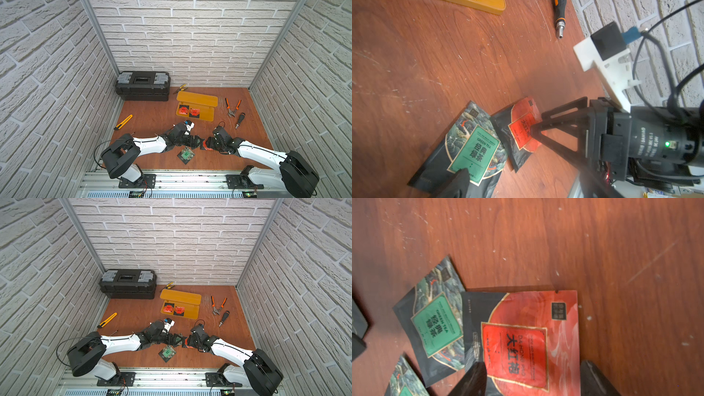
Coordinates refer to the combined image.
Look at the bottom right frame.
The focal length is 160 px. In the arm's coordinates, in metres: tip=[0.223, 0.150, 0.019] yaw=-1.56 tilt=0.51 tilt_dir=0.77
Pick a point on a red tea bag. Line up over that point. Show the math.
Red tea bag: pixel (536, 317)
Going straight down, the gripper lands at: (540, 362)
Offset right in the image ≈ -0.004 m
Offset up in the image ≈ 0.027 m
Image right, in the arm's axes = (cos(yaw), sin(yaw)) = (cos(-1.56), sin(-1.56)) = (0.011, -1.000)
Image up, in the arm's axes = (-sin(yaw), cos(yaw)) = (1.000, 0.011)
Move = offset right × image right + offset up × image up = -0.004 × (0.011, -1.000) + 0.027 × (1.000, 0.011) = (0.027, 0.004) m
Goal = tip + move = (0.223, 0.150) + (0.027, 0.004) = (0.250, 0.154) m
Distance to move = √(0.027² + 0.004²) = 0.027 m
Lined up before moving (within 0.02 m)? 0.027 ≥ 0.02, so no
